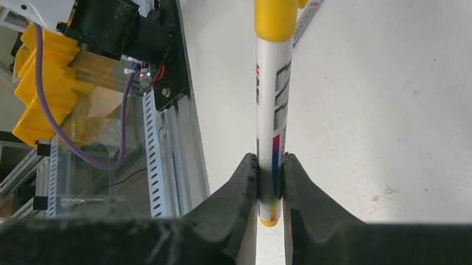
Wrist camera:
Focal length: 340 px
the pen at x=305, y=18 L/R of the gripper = right
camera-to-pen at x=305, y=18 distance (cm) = 35.3
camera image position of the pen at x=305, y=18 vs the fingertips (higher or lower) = higher
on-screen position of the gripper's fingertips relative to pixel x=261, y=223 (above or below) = above
